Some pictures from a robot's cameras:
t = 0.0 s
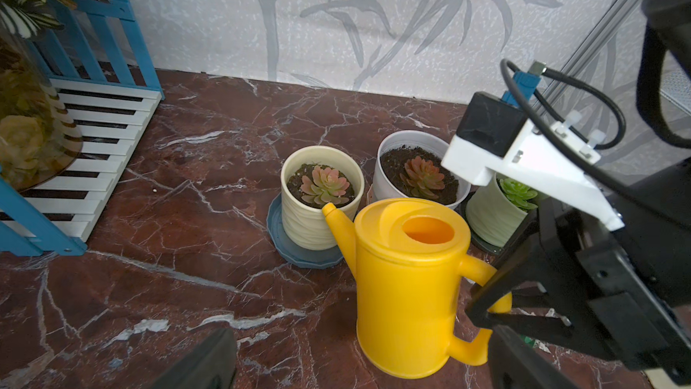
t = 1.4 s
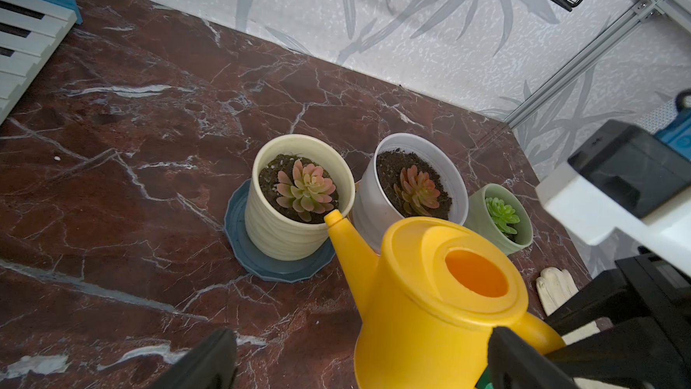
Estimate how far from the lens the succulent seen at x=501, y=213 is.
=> 402 millimeters
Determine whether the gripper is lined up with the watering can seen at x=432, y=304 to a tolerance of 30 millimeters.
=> No
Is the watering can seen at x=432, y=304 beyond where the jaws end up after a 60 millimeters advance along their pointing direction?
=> No
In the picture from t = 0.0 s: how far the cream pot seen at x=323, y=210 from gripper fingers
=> 197 millimeters
